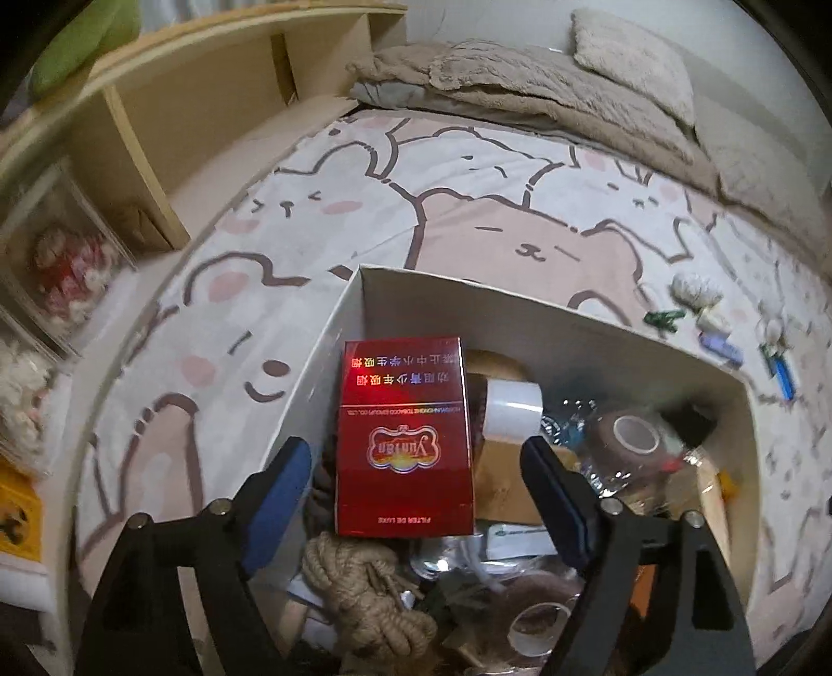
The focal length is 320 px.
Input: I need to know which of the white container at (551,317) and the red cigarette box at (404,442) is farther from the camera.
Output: white container
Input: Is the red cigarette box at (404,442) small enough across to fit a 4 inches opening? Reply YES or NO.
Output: YES.
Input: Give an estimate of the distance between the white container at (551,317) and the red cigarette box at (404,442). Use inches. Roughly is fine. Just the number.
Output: 4
